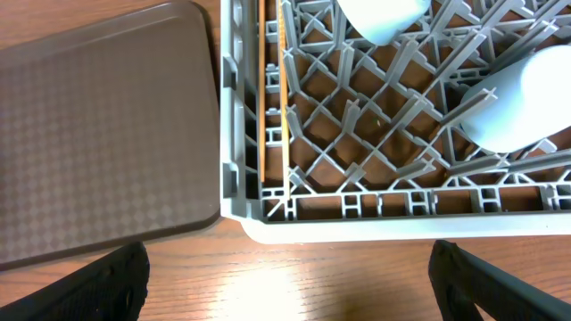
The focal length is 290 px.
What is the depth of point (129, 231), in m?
0.34
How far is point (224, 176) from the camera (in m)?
0.23
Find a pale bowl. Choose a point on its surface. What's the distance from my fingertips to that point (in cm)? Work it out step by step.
Where the fingertips would meet: pixel (282, 265), depth ≈ 9.5 cm
Pale bowl: pixel (526, 107), depth ≈ 22.4 cm
Ahead = object depth - fingertip depth = 22.4 - 9.5 = 12.9 cm
Right of the fingertips ≈ 19.1 cm
Down from the fingertips ≈ -7.5 cm
Total distance = √(ahead² + right² + down²) = √(12.9² + 19.1² + (-7.5)²) = 24.2 cm
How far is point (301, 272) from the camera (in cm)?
30.9
